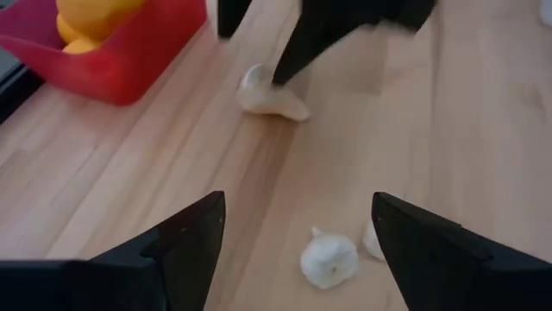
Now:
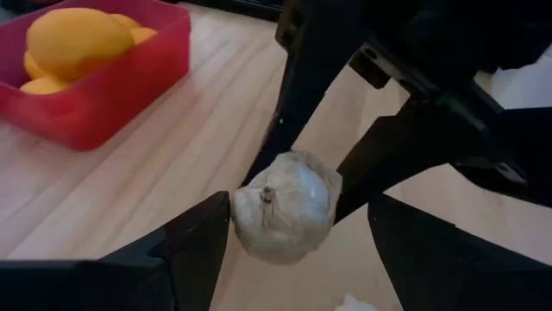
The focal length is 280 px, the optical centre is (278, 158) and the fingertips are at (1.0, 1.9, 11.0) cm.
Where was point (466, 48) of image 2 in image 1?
out of view
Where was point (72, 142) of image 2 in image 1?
[113, 99]
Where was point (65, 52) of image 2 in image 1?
[92, 9]
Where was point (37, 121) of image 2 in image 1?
[81, 81]
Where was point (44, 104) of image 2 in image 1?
[85, 63]
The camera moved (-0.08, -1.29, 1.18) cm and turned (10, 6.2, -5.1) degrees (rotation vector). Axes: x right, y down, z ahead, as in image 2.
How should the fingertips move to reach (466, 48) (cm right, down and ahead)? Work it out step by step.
Match in image 1: out of view, so can't triangulate
Estimated depth ~ 9.0 cm
Right of the camera = (x - centre x) * depth / focal length = (466 - 278) * 9.0 / 280 = 6.0 cm
Down from the camera = (y - centre y) * depth / focal length = (48 - 158) * 9.0 / 280 = -3.5 cm
From the fingertips = (right, down, depth) - fingertips = (6.0, -3.5, 9.0) - (1.0, 1.9, 11.0) = (5.0, -5.4, -2.0) cm
Between the fingers? no
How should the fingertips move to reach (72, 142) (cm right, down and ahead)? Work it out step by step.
Match in image 1: (113, 99)
Lens distortion: small, but the point shifts too little to triangulate reliably
Estimated depth ~ 24.0 cm
Right of the camera ~ -17.9 cm
Down from the camera ~ -1.3 cm
From the fingertips = (right, down, depth) - fingertips = (-17.9, -1.3, 24.0) - (1.0, 1.9, 11.0) = (-18.9, -3.2, 13.0) cm
Between the fingers? no
